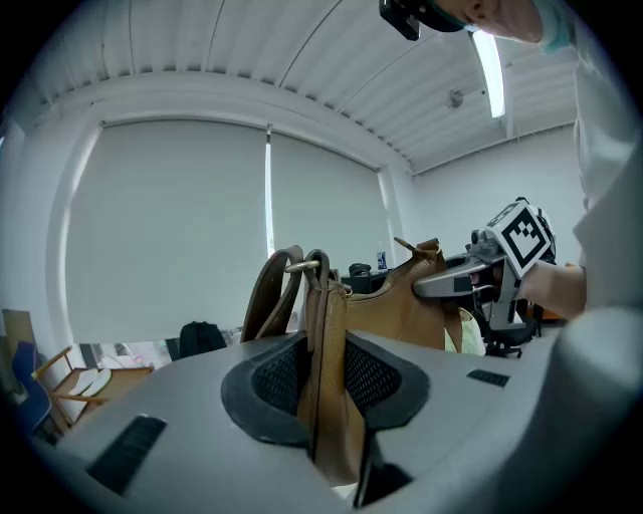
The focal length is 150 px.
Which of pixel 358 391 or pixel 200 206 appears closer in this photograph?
pixel 358 391

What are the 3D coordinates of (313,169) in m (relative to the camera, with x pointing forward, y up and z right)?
(1.566, 0.974, -0.101)

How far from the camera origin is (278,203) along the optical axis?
50.84 inches

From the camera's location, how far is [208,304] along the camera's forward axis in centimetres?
90.2

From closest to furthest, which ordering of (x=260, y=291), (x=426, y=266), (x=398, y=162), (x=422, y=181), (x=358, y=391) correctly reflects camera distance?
(x=358, y=391), (x=260, y=291), (x=426, y=266), (x=398, y=162), (x=422, y=181)

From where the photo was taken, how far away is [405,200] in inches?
94.93

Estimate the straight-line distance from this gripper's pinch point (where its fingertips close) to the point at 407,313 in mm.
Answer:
79

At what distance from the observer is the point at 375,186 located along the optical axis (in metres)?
2.247

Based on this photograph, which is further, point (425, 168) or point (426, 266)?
point (425, 168)

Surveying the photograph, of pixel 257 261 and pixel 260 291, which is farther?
pixel 257 261

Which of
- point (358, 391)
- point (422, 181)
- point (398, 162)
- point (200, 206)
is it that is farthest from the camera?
point (422, 181)

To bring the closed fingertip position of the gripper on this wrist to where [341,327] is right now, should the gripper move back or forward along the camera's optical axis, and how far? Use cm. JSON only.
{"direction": "back", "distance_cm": 2.1}

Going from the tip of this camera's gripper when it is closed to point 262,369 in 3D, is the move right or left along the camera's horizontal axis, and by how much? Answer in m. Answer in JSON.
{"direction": "left", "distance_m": 0.035}

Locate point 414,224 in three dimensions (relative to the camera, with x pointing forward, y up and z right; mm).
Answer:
(2492, 572, 1664)

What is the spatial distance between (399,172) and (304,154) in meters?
1.948

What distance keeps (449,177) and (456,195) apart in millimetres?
407

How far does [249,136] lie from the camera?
1.173 meters

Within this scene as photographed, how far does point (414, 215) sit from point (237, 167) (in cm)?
287.2

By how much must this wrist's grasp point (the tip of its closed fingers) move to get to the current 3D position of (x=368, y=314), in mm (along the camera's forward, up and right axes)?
(16, 1, 32)

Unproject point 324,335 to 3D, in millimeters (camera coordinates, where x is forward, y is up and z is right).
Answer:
(86, -49, 1)

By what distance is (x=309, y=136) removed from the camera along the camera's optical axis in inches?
59.30

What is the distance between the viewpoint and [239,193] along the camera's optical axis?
43.61 inches

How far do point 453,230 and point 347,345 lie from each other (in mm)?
3446

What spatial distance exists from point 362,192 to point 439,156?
212.8cm

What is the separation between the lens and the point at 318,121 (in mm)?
1439

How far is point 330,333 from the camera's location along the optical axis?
3.38 inches

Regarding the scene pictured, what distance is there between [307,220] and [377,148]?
71.93 inches
